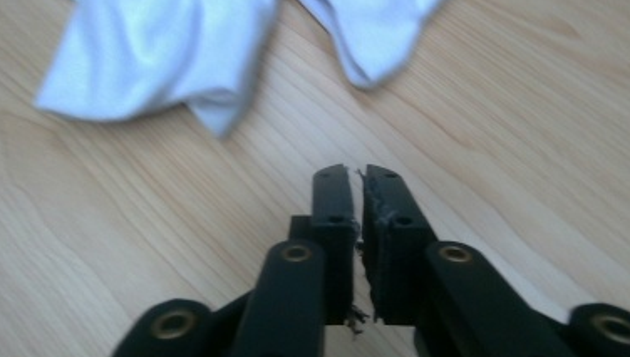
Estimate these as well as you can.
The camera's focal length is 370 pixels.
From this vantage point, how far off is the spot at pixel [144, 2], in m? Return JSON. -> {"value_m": 0.173}
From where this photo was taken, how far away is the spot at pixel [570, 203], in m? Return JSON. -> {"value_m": 0.149}
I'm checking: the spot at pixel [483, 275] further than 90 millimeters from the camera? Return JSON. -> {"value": false}
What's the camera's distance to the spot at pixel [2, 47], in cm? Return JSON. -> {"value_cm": 16.1}
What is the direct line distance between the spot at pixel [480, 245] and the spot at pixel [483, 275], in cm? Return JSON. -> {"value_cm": 8.3}
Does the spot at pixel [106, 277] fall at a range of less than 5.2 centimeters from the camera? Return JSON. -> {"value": false}
